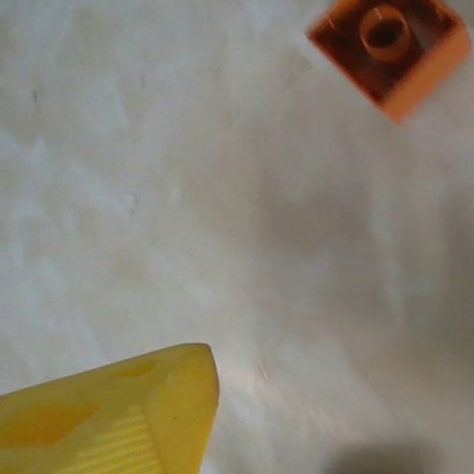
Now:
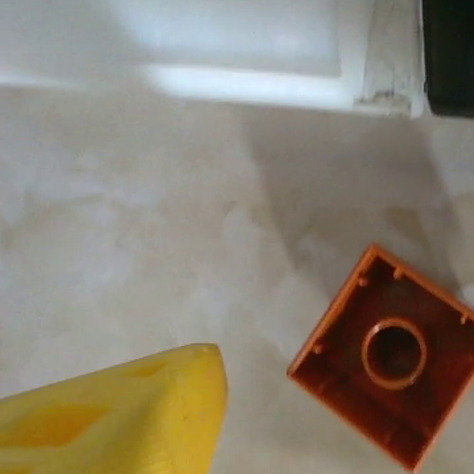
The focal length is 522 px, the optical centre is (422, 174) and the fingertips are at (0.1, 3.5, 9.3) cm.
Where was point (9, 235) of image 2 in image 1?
out of view
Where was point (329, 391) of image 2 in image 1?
[333, 50]
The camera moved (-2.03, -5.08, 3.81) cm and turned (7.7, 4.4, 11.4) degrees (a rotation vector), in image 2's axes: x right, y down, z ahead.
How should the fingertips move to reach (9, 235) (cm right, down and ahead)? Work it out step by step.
In image 1: out of view, so can't triangulate
Depth ≈ 14.6 cm
Right of the camera = (x - centre x) × depth / focal length = (9 - 422) × 14.6 / 522 = -11.6 cm
Down from the camera = (y - centre y) × depth / focal length = (235 - 174) × 14.6 / 522 = 1.7 cm
From the fingertips = (right, down, depth) - fingertips = (-11.6, 1.7, 14.6) - (0.1, 3.5, 9.3) = (-11.7, -1.8, 5.3) cm
If I closed now, would that point be between the fingertips? no
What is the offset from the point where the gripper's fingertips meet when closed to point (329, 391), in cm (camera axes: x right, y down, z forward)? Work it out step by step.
In image 1: (333, 50)
Lens distortion: small
Corrected for the turn = (333, 50) rotated by (-7.7, -4.4, -11.4) degrees = (278, 144)
Parallax in y = 144 - 391 = -247 px
Pixels from centre = 144 - 174 = -30 px
Depth = (focal length × move down - pixels from centre × move ahead) / parallax = (522 × (-5.08) - (-30) × 3.81) / (-247) = (-2651.76 - (-114.3)) / (-247) = -2537.46 / (-247) = 10.3 cm
Right of the camera = (x - centre x) × depth / focal length = (329 - 422) × 10.3 / 522 = -1.8 cm
Down from the camera = (y - centre y) × depth / focal length = (391 - 174) × 10.3 / 522 = 4.3 cm
From the fingertips = (right, down, depth) - fingertips = (-1.8, 4.3, 10.3) - (0.1, 3.5, 9.3) = (-1.9, 0.8, 1.0) cm
If I closed now, would that point be between the fingertips? maybe
